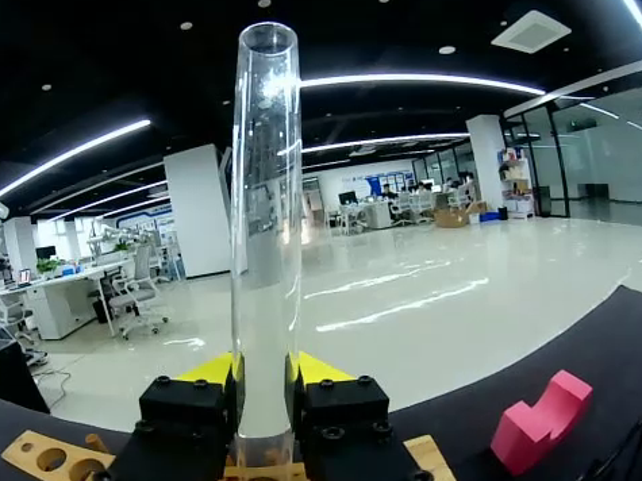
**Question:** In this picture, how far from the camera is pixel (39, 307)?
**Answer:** 2.05 m

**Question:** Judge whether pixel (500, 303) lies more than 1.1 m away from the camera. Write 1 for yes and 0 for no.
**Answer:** 1

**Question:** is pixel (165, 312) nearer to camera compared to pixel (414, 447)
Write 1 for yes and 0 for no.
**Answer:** 0

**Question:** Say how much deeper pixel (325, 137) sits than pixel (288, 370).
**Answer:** 4.96 m

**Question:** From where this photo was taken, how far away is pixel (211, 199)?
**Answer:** 4.70 m

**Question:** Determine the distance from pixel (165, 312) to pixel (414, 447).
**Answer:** 3.58 m

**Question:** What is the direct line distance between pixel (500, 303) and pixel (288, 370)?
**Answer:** 2.63 m

